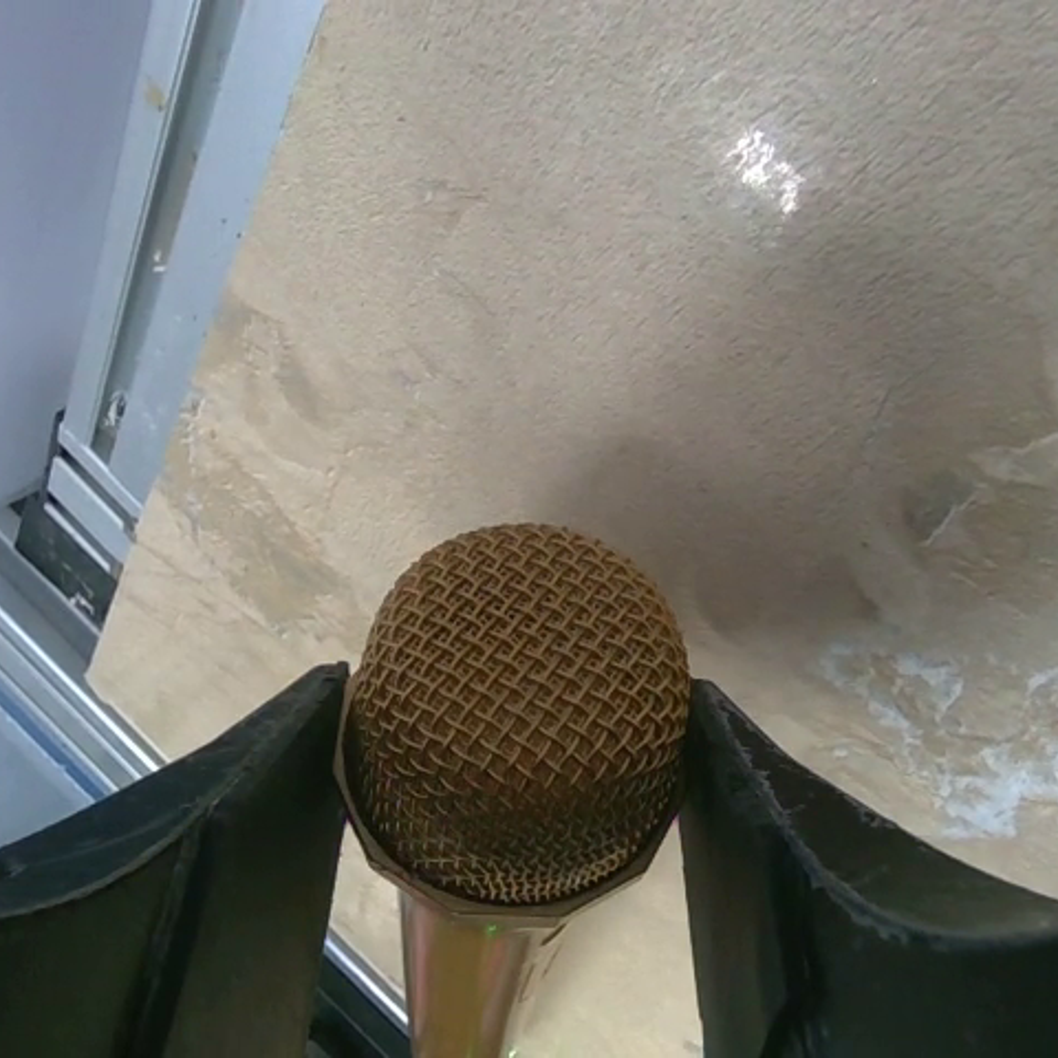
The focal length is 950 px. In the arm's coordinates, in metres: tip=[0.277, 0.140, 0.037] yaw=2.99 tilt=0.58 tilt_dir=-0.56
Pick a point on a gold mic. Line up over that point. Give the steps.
Gold mic: at (519, 752)
Spot straight below the gripper: (517, 692)
Error right in the picture ≈ 0.013 m
Error up in the picture ≈ 0.013 m (measured parallel to the ground, though from here the point appears below the landing spot)
Picture right, in the arm's axes = (cos(yaw), sin(yaw)) = (cos(2.99), sin(2.99)) = (-0.989, 0.151)
Picture up, in the arm's axes = (-sin(yaw), cos(yaw)) = (-0.151, -0.989)
Move = error right · picture right + error up · picture up = 0.013 · (-0.989, 0.151) + 0.013 · (-0.151, -0.989) = (-0.015, -0.011) m
New position = tip + move = (0.277, 0.140) + (-0.015, -0.011) = (0.262, 0.129) m
Length of the move = √((-0.015)² + (-0.011)²) = 0.019 m
Already lined up (within 0.02 m)? 0.019 < 0.02, so yes
